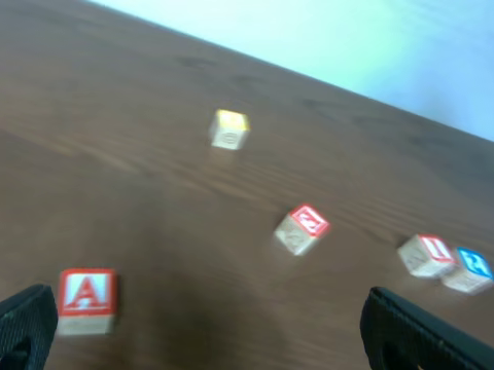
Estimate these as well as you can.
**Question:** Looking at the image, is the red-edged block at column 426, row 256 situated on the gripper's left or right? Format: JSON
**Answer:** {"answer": "right"}

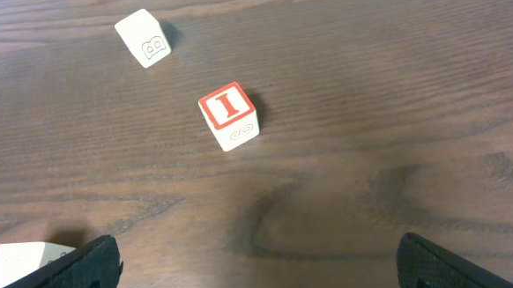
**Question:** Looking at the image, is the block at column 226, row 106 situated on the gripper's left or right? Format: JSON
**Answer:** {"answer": "left"}

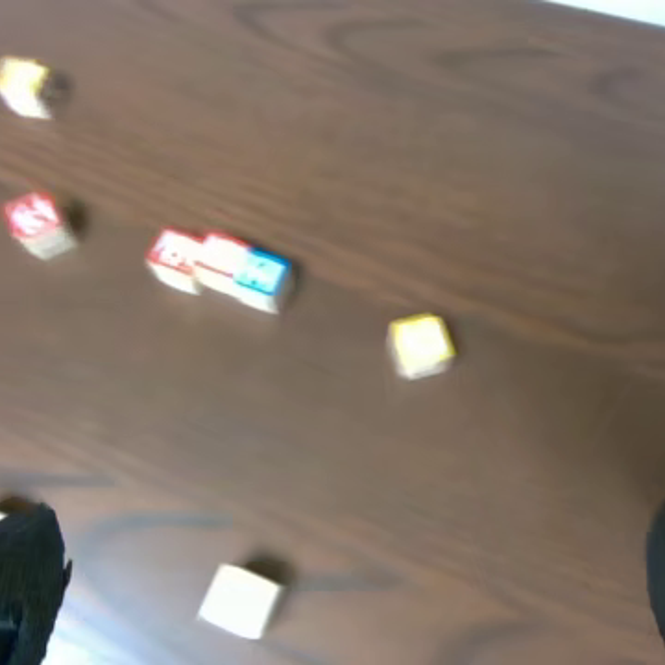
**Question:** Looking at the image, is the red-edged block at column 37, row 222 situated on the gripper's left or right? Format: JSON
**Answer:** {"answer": "left"}

